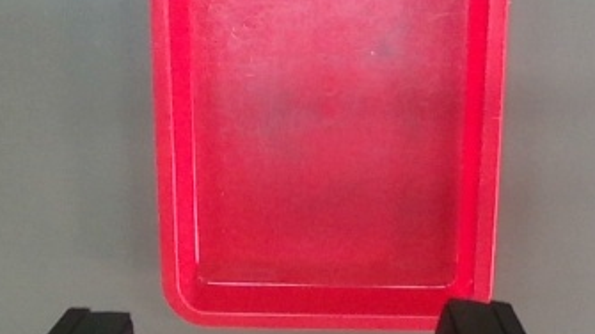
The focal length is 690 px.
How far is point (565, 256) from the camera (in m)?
0.568
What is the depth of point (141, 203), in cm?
57.0
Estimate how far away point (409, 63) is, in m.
0.541
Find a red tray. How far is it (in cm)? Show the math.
Position in the image: (331, 36)
Edge pixels: (157, 116), (499, 116)
Apparent span = 499 - 157 = 342 px
True span ≈ 26.1 cm
Distance from the camera = focal length × true span / apparent span = 690 × 26.1 / 342 = 52.7 cm
